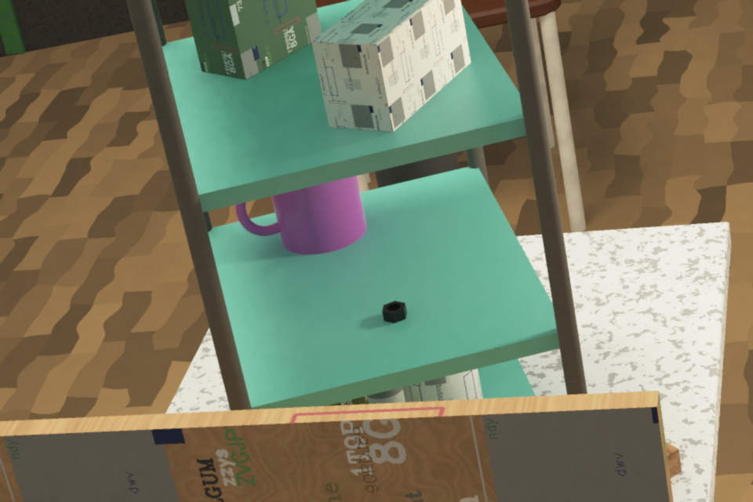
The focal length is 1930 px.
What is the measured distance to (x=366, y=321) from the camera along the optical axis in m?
1.683

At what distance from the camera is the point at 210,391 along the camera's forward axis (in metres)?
2.049

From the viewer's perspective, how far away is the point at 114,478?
4.652 feet

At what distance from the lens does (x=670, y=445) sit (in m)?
1.763

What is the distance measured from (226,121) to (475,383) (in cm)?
38.7

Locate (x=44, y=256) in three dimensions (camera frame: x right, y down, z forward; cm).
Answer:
(-66.7, 1.2, 387.1)

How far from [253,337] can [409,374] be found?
165mm

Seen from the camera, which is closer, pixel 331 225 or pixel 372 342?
pixel 372 342

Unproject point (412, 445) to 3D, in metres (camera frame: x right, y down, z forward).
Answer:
(0.026, 0.137, 1.353)

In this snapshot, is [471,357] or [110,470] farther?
[471,357]

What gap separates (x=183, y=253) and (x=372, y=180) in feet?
1.383

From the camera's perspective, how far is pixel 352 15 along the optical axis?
1569mm

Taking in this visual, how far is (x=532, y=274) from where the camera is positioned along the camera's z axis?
1.705 m

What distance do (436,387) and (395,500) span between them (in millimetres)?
438

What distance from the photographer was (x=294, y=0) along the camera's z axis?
1719 mm

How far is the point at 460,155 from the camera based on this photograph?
394.1cm

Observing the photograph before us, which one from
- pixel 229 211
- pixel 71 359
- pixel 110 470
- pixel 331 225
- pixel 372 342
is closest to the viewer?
pixel 110 470
